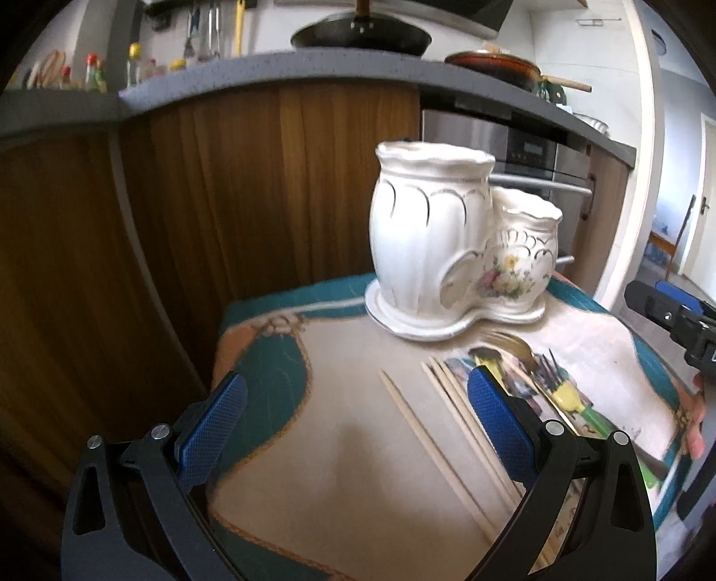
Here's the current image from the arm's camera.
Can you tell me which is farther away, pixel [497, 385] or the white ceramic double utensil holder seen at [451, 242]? The white ceramic double utensil holder seen at [451, 242]
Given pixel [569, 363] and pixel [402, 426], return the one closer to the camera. Pixel [402, 426]
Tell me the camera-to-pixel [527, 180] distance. 0.441 m
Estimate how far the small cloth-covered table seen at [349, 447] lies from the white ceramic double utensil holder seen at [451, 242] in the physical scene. 0.144 m
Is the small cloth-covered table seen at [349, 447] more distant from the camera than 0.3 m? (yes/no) No
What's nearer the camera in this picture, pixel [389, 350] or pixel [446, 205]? Pixel [446, 205]
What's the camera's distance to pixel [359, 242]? 0.459 m
